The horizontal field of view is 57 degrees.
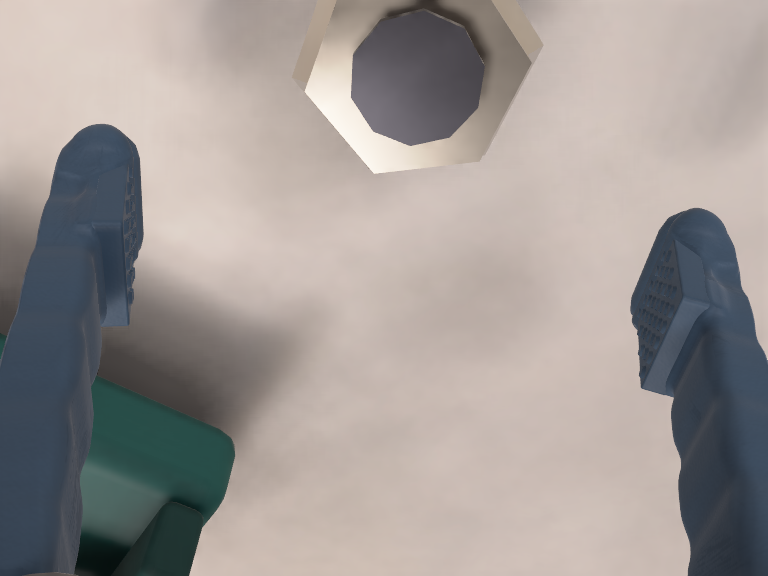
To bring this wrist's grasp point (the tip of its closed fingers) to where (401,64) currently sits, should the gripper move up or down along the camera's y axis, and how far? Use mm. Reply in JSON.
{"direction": "up", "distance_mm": 29}

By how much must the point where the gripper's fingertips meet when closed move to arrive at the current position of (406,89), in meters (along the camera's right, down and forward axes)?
(0.001, -0.025, -0.031)

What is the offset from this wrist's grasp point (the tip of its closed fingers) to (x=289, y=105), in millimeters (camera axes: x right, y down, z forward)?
(-32, -37, 29)

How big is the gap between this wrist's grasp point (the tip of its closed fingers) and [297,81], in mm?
43

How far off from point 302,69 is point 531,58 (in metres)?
0.050

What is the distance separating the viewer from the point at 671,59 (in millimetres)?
195

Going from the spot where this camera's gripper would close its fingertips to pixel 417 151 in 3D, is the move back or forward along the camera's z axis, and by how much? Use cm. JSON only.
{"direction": "back", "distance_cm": 2.0}

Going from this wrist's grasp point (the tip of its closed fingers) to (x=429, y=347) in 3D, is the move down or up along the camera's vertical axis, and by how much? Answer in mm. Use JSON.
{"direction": "down", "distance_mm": 38}

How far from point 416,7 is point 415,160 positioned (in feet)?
0.107

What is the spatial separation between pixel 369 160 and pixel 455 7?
0.037 m

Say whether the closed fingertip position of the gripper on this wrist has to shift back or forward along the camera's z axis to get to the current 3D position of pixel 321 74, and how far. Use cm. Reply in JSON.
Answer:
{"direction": "back", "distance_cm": 3.0}

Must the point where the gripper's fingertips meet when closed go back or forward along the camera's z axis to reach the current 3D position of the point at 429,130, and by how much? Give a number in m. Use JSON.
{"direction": "back", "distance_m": 0.026}

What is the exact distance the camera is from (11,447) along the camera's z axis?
3.44 inches

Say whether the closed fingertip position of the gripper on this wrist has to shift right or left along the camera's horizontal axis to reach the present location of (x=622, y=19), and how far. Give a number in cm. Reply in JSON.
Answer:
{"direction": "right", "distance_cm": 6.1}

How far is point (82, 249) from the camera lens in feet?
0.421

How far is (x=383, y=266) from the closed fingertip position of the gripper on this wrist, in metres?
0.061

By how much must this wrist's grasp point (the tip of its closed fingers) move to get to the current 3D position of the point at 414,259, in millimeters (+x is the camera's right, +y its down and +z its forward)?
(6, 7, 59)

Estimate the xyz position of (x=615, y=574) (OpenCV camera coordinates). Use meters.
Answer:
(0.110, 0.137, 0.334)

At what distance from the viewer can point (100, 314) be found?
5.53 inches

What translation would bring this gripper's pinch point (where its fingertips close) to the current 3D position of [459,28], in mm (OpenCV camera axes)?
(11, -35, -39)
